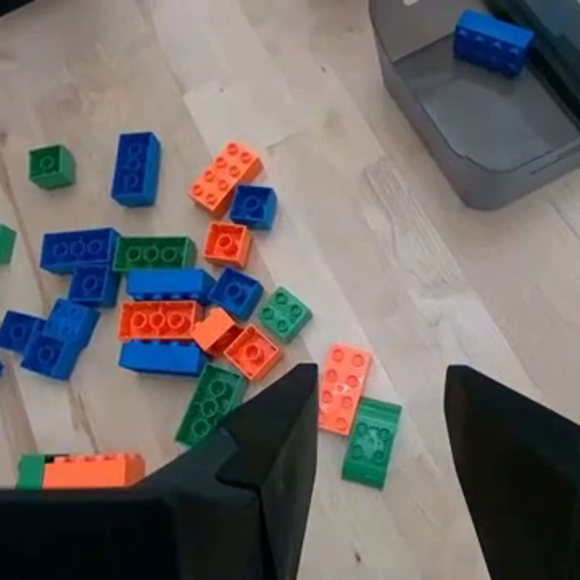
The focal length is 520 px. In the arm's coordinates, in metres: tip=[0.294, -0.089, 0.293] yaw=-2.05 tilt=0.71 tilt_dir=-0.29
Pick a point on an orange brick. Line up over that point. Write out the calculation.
Orange brick: pixel (345, 369)
Going straight down, the gripper lands at: (418, 449)
Gap right in the picture ≈ -0.051 m
Gap up in the picture ≈ 0.058 m
Picture right, in the arm's axes = (cos(yaw), sin(yaw)) = (cos(-2.05), sin(-2.05)) = (-0.461, -0.887)
Picture up, in the arm's axes = (-sin(yaw), cos(yaw)) = (0.887, -0.461)
Move = gap right × picture right + gap up × picture up = -0.051 × (-0.461, -0.887) + 0.058 × (0.887, -0.461) = (0.075, 0.018) m
Goal = tip + move = (0.294, -0.089) + (0.075, 0.018) = (0.369, -0.071) m
Length of the move = √(0.075² + 0.018²) = 0.077 m
Lined up before moving (within 0.02 m)? 0.077 ≥ 0.02, so no
